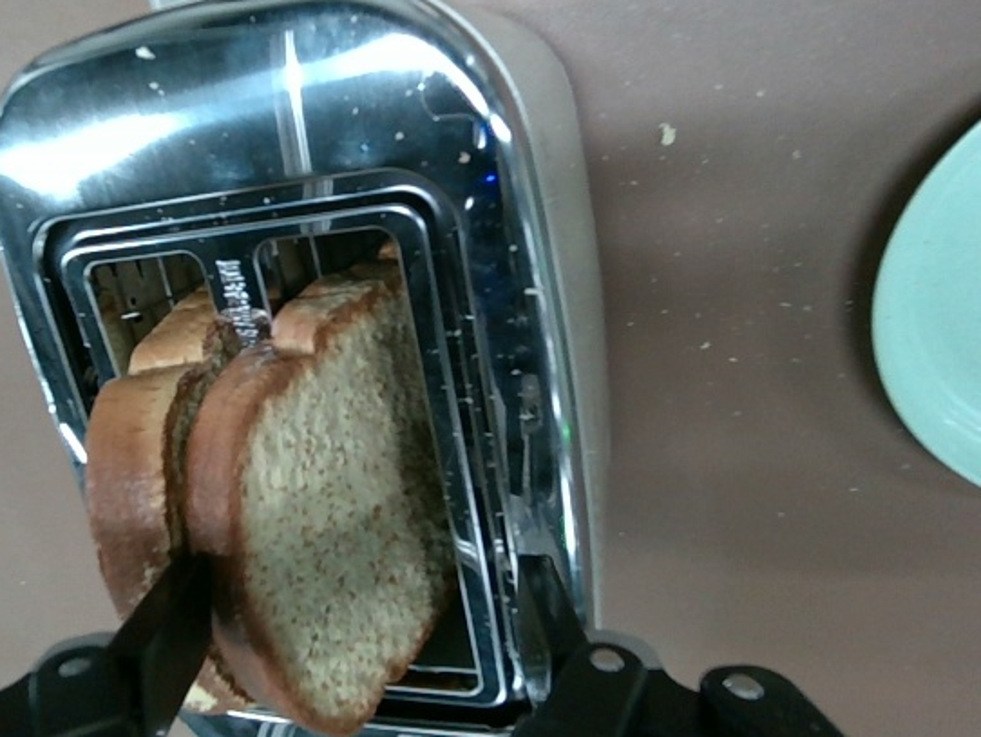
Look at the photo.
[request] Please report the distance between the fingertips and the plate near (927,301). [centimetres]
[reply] 26.6
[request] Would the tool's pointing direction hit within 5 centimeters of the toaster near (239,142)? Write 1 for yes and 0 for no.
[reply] 0
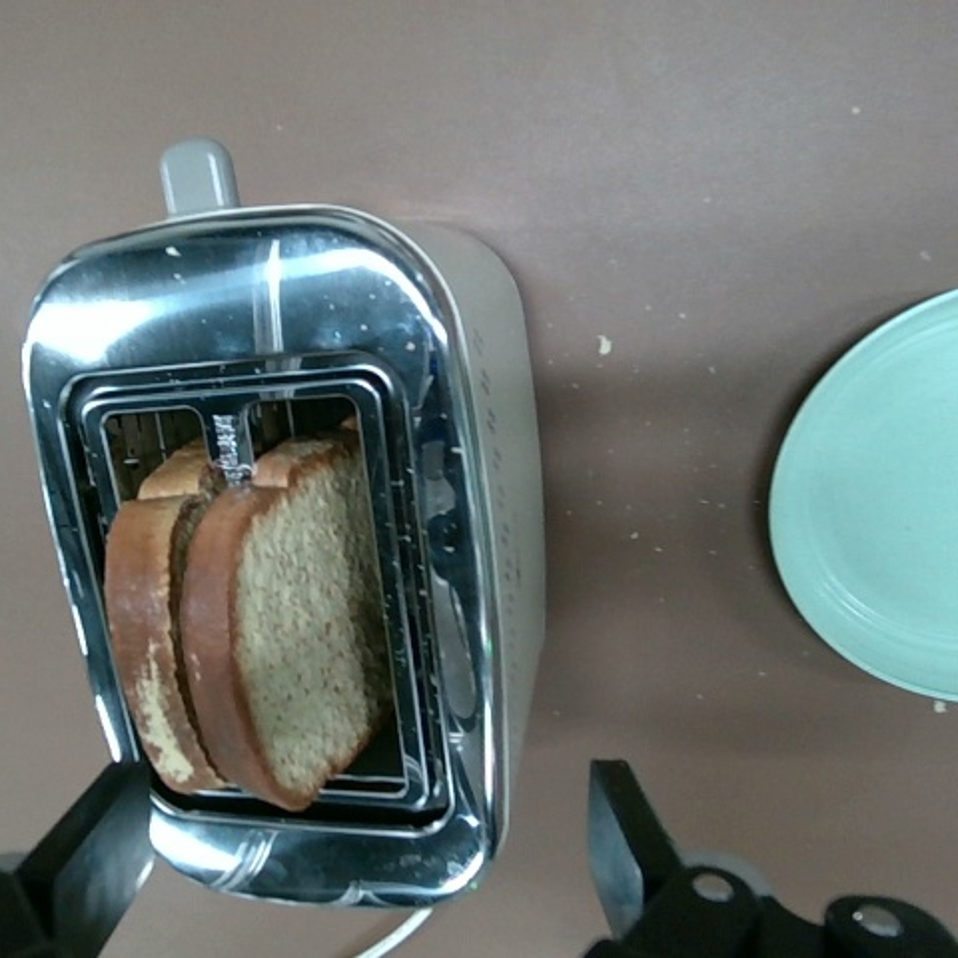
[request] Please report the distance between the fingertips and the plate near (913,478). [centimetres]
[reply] 31.8
